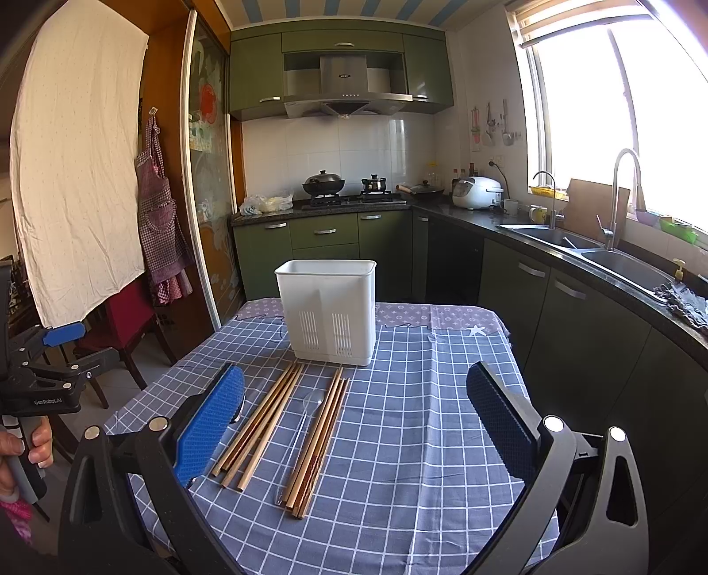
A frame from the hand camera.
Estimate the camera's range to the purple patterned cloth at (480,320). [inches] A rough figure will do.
21 inches
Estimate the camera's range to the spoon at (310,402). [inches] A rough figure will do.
14 inches
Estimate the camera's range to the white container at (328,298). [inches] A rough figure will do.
15 inches
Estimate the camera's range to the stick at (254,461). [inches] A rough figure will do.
10 inches
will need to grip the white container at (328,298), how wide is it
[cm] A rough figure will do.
14 centimetres
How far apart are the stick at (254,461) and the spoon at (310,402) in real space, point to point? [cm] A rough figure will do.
12 centimetres
